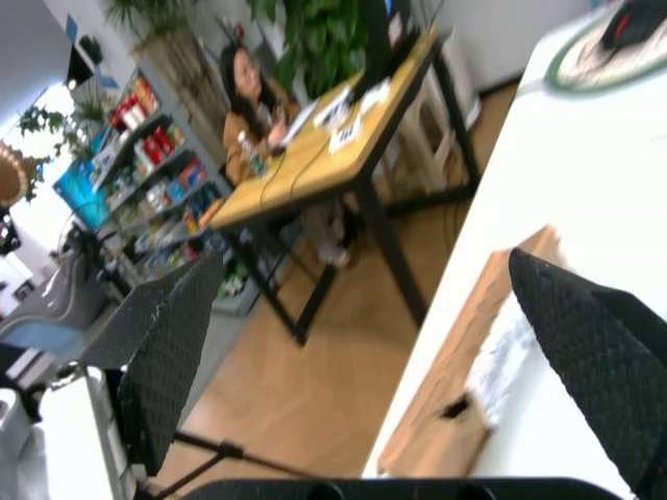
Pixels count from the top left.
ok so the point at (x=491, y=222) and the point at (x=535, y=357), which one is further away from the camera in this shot point at (x=491, y=222)
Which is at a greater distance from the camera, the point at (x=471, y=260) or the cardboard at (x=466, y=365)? point at (x=471, y=260)
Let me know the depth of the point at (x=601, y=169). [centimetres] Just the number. 40.2
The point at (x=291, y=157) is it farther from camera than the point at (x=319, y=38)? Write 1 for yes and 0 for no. 0
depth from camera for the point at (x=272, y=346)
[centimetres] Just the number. 212.6
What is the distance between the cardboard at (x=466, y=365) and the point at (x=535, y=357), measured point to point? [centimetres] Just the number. 8.6
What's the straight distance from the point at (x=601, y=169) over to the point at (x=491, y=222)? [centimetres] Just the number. 12.9
